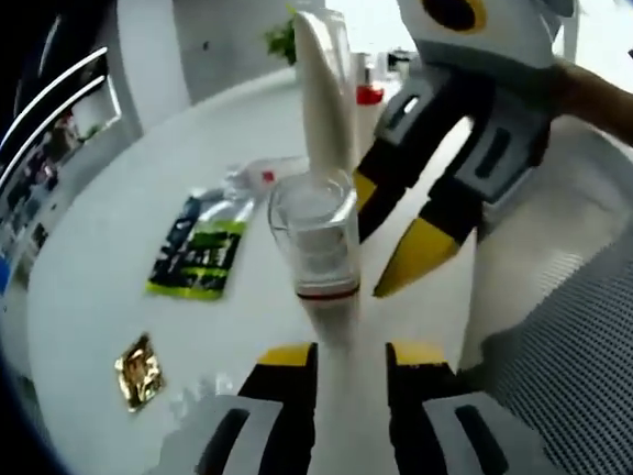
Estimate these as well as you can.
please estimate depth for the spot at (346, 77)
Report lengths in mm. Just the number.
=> 108
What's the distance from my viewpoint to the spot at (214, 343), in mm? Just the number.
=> 162
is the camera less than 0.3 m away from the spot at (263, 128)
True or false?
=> False
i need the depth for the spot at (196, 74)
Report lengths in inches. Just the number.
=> 83.1
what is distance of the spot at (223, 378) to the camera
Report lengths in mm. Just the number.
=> 142
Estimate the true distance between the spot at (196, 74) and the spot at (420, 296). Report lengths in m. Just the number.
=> 3.289
